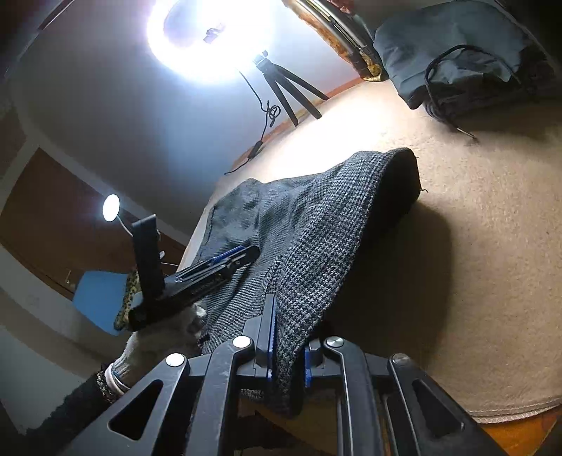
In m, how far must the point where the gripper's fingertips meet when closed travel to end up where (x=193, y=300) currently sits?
0.111

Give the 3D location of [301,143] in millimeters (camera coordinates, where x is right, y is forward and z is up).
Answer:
(37, 388, 193)

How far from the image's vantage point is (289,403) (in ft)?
0.274

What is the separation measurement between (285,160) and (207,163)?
62.5cm

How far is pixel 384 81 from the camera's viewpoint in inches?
11.33

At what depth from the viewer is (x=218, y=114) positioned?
0.626 metres

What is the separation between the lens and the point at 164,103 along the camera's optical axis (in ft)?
1.976

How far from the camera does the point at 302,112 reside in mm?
503

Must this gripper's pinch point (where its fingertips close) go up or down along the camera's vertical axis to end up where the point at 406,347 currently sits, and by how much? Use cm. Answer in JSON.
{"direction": "down", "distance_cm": 3.1}

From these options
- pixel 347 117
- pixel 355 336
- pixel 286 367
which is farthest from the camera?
pixel 347 117

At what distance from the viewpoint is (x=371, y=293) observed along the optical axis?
152mm

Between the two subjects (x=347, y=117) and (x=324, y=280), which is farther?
(x=347, y=117)

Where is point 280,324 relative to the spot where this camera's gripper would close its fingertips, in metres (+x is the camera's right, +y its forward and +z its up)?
(-0.002, -0.030, -0.003)

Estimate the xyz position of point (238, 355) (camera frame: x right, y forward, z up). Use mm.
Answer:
(-16, 72, -42)

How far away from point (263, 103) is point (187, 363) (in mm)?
666

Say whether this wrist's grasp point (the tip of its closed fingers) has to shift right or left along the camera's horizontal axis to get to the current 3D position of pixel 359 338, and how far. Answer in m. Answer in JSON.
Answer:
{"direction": "right", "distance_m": 0.055}

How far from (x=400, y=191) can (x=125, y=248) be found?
71.24 inches

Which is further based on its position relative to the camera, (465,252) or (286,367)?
(465,252)

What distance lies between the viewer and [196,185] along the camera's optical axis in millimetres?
1069

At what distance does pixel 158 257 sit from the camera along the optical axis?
0.190 metres

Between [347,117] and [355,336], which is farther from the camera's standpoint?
[347,117]

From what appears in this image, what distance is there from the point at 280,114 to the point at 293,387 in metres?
0.659

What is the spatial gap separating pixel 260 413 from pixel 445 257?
209 mm

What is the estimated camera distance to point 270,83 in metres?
0.386

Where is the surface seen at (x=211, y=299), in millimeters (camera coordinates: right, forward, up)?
(-98, 283, -79)

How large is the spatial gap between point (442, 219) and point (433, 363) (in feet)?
0.342

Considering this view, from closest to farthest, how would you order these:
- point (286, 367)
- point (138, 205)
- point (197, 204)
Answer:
1. point (286, 367)
2. point (197, 204)
3. point (138, 205)
